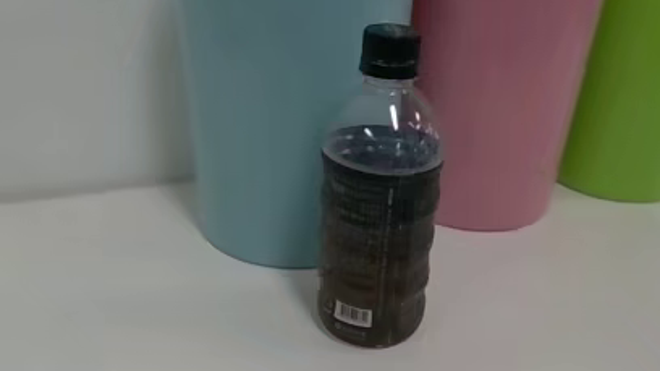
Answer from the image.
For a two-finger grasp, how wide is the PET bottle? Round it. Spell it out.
six centimetres
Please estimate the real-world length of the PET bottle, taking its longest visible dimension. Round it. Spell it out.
nineteen centimetres
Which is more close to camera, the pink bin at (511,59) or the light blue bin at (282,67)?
the light blue bin
